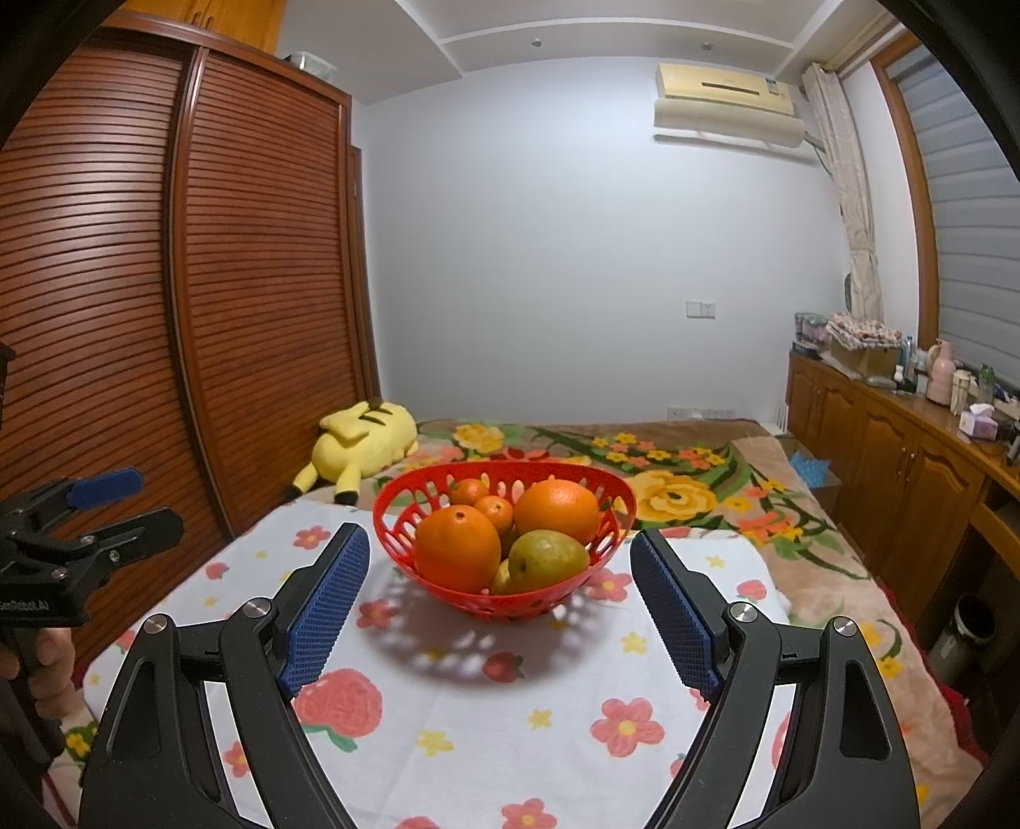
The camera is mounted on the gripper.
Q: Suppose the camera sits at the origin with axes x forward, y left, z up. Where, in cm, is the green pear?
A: [27.9, -3.5, -9.5]
